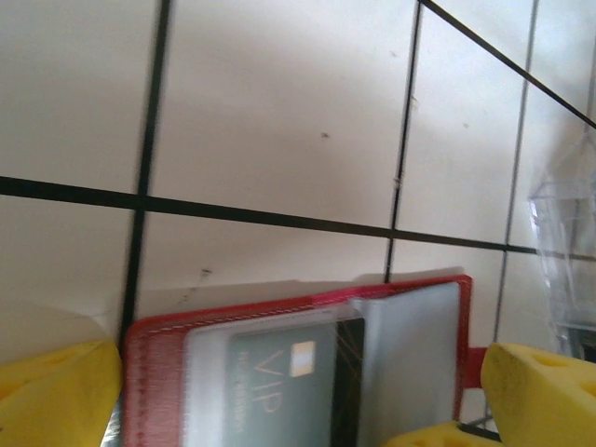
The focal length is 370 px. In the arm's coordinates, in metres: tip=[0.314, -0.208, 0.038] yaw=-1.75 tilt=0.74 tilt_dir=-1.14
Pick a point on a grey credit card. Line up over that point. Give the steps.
Grey credit card: pixel (280, 372)
Spot straight below the gripper: (257, 335)
Offset right in the image ≈ 0.007 m
Offset up in the image ≈ -0.013 m
Image right, in the arm's axes = (cos(yaw), sin(yaw)) = (cos(-1.75), sin(-1.75)) = (-0.178, -0.984)
Image up, in the arm's axes = (-sin(yaw), cos(yaw)) = (0.984, -0.178)
Move = offset right * image right + offset up * image up = 0.007 * (-0.178, -0.984) + (-0.013) * (0.984, -0.178) = (-0.014, -0.005) m
New position = tip + move = (0.314, -0.208) + (-0.014, -0.005) = (0.300, -0.213) m
Distance to move = sqrt((-0.014)^2 + (-0.005)^2) = 0.015 m
Lined up to begin with (within 0.02 m)? 0.015 < 0.02, so yes
